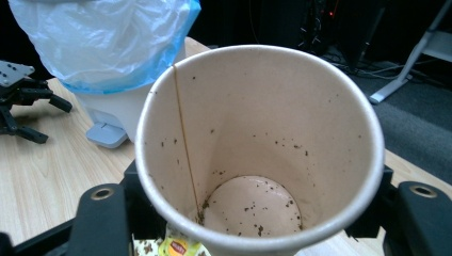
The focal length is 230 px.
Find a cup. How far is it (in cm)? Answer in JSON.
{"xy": [256, 160], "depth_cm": 16.0}
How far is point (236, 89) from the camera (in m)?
0.111
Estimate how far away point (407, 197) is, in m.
0.063
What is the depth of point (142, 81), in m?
0.311
